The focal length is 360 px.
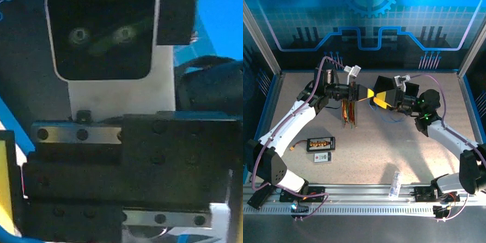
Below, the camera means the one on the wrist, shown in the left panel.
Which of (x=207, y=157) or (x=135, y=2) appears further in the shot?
(x=207, y=157)

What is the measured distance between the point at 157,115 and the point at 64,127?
1.75 inches

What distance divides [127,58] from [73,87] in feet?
0.100

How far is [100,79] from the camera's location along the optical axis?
0.527ft

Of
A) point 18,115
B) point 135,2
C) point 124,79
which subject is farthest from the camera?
point 18,115

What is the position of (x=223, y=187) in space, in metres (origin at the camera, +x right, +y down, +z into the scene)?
(0.046, 0.031, 0.172)

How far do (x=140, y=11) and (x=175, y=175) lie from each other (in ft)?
0.247

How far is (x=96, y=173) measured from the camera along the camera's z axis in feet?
0.561

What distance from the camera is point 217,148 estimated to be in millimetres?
165

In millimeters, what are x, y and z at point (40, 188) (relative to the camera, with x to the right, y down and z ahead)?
(-41, 34, 174)

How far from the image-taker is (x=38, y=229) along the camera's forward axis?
0.579 ft

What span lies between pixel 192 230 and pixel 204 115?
67 millimetres

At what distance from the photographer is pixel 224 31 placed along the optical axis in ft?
2.150

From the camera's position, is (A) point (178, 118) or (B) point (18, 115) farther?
(B) point (18, 115)

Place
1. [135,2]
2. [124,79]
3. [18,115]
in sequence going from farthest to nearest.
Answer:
[18,115], [124,79], [135,2]

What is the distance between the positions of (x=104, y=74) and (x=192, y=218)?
83 mm

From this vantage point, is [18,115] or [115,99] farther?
[18,115]

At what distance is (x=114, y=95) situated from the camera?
0.172 meters

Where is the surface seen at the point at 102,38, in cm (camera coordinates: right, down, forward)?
(-0.8, -3.3, 14.8)

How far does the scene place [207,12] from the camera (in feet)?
2.115

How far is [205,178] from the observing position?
171mm

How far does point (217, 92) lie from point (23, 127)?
59.7cm

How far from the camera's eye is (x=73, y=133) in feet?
0.568
